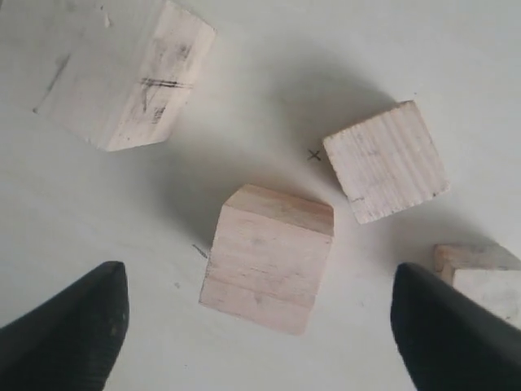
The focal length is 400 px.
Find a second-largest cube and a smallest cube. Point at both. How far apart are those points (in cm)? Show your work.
Second-largest cube: pixel (269, 257), depth ≈ 21.0 cm
Smallest cube: pixel (480, 281), depth ≈ 21.6 cm
Difference across the image ≈ 11.3 cm
Depth difference = 21.6 − 21.0 = 0.6 cm
Straight-line distance = √(difference across the image² + depth difference²) = √(11.3² + 0.6²) = 11.3 cm
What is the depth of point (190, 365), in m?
0.304
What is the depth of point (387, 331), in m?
0.269
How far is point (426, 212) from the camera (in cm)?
25.1
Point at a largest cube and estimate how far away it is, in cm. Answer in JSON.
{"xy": [121, 72], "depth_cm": 19.3}
